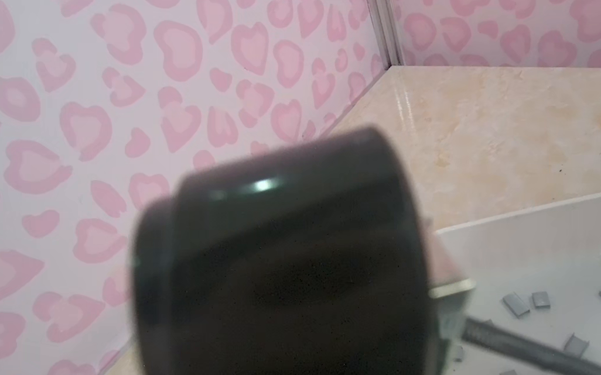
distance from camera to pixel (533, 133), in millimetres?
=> 525 mm
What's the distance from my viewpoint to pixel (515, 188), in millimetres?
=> 472 mm
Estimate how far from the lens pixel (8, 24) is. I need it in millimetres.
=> 454 mm
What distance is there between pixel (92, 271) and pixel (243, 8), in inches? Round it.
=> 16 in
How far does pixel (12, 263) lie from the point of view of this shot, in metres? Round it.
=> 0.48 m
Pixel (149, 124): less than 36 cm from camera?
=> Nope
